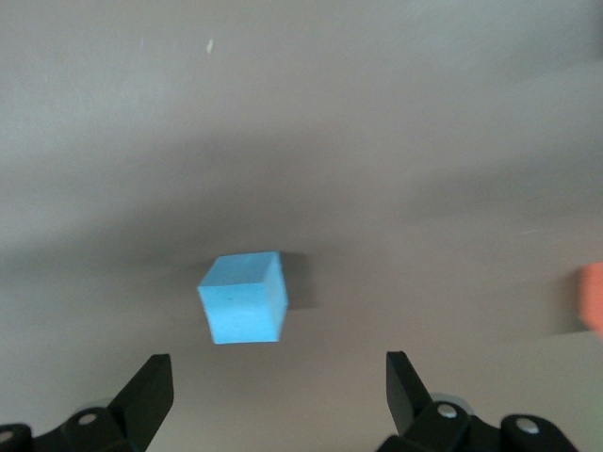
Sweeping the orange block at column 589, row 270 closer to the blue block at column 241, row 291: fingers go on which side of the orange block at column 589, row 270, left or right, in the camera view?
right
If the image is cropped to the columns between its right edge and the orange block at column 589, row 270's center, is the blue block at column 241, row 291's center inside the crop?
no
